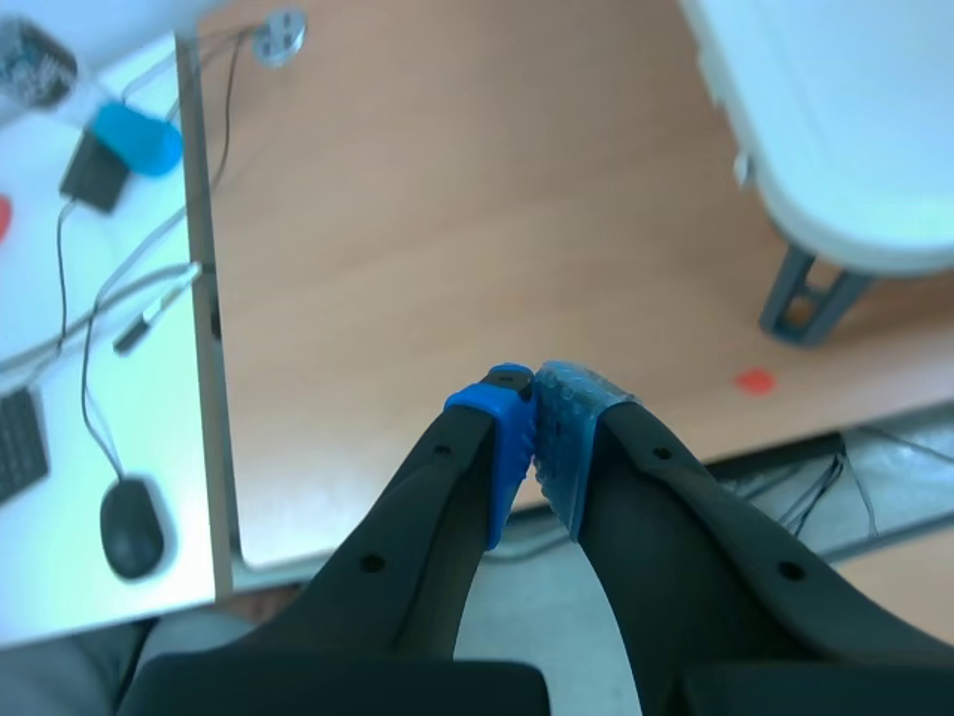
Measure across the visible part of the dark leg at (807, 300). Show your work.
Actual span ≈ 4.3 cm
Opposite edges: (774, 286), (841, 315)
Span in pixels = √((841 − 774)² + (315 − 286)²) = 73 px
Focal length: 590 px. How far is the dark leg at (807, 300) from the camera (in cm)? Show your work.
Depth = focal length × actual span / span in pixels = 590 × 4.3 / 73 = 34.8 cm
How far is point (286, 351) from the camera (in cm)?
59.2
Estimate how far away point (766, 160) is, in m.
0.25
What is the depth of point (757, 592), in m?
0.06
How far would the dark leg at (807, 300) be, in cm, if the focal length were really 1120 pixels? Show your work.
Depth = focal length × actual span / span in pixels = 1120 × 4.3 / 73 = 66.0 cm
